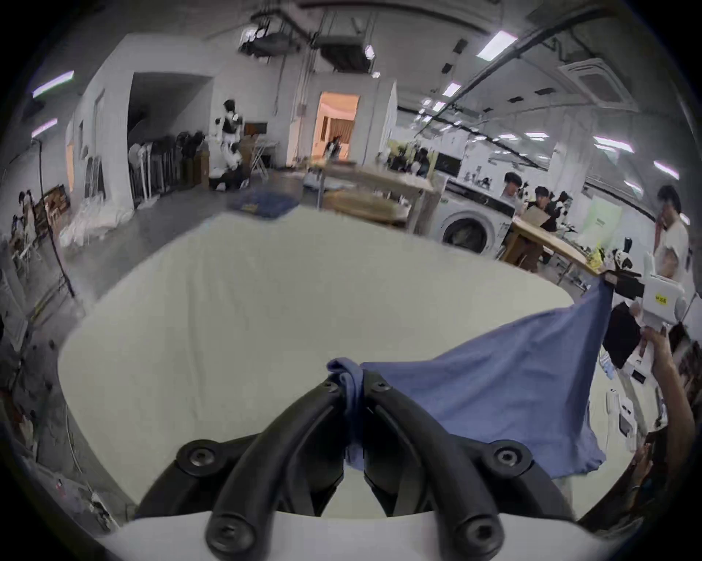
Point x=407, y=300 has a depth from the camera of 53 centimeters.
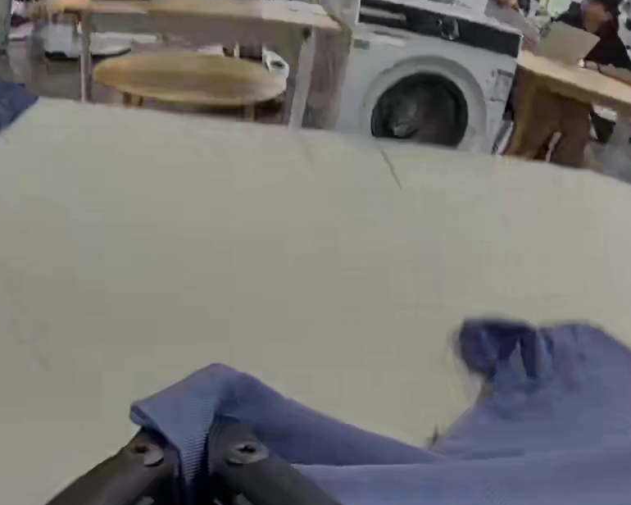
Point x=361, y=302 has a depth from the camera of 52 centimeters.
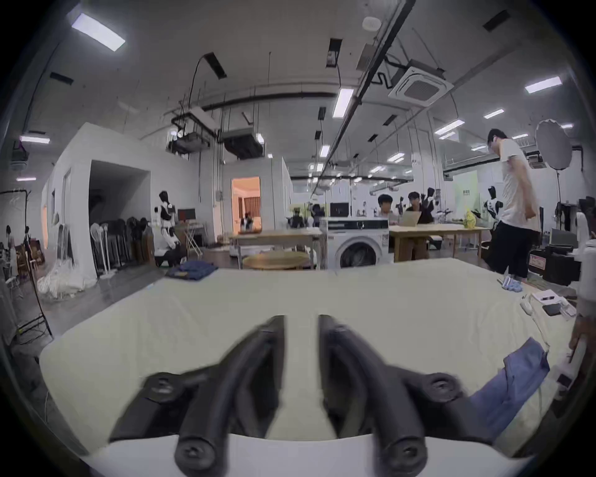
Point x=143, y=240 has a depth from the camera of 328 centimeters.
